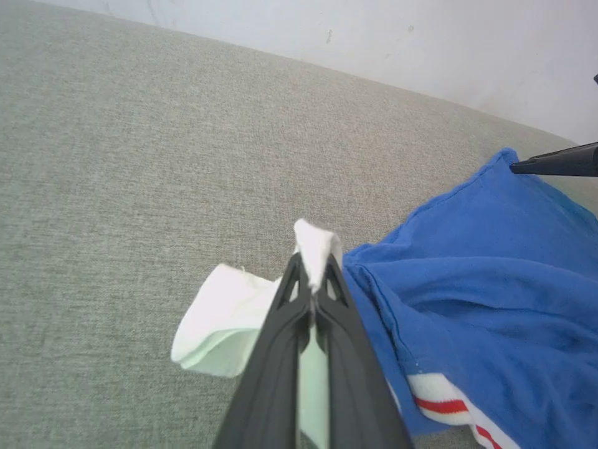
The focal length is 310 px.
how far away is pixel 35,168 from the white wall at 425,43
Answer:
about 55.6 centimetres
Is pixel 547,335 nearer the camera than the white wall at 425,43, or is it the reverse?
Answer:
pixel 547,335
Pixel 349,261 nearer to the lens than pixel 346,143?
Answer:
yes
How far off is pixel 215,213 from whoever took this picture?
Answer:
about 18.4 centimetres
